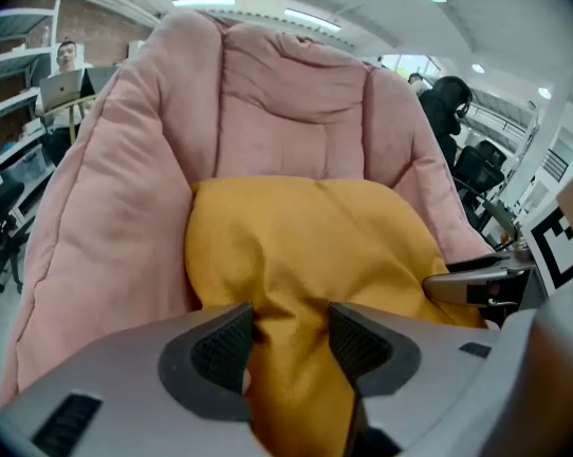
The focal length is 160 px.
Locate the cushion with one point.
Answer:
[309,244]

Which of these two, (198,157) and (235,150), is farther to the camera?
(235,150)

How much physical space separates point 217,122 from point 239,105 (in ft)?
0.21

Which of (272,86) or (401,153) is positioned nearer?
(272,86)

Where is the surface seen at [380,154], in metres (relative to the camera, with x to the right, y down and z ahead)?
(0.224, -0.178, 0.326)

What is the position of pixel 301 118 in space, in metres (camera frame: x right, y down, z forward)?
(0.033, -0.241, 0.304)

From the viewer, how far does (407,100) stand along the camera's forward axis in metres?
0.28

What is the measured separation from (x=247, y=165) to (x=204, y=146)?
83mm

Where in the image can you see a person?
[67,55]

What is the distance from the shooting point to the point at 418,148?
27.6 cm

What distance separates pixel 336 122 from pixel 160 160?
0.36 metres

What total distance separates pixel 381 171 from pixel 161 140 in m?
0.42

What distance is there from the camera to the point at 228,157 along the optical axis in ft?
0.86

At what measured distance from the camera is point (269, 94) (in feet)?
0.85

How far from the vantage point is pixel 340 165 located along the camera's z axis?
34.3 centimetres

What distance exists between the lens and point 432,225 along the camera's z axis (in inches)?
9.22

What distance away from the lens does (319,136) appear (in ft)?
1.06

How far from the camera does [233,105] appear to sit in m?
0.24

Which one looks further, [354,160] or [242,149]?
[354,160]
